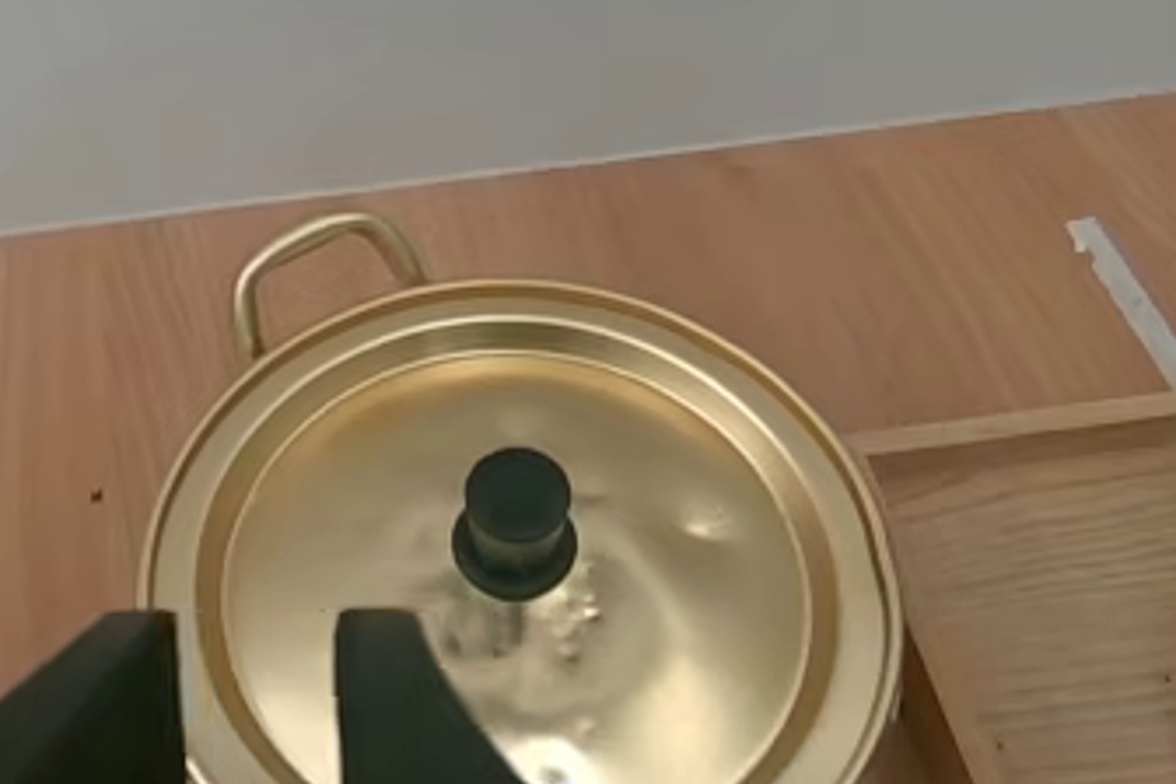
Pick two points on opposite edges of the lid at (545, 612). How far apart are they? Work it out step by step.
Real span ≈ 16.8 cm
Endpoints: (159, 504), (890, 710)
Span in the image = √((890 − 159)² + (710 − 504)²) = 759 px
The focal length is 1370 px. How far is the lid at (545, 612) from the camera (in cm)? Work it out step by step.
Depth = focal length × real span ÷ span in the image = 1370 × 16.8 ÷ 759 = 30.3 cm
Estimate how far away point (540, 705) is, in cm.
28.8
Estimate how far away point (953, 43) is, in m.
0.48
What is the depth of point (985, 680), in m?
0.36
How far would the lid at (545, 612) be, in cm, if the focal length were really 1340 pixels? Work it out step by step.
Depth = focal length × real span ÷ span in the image = 1340 × 16.8 ÷ 759 = 29.7 cm
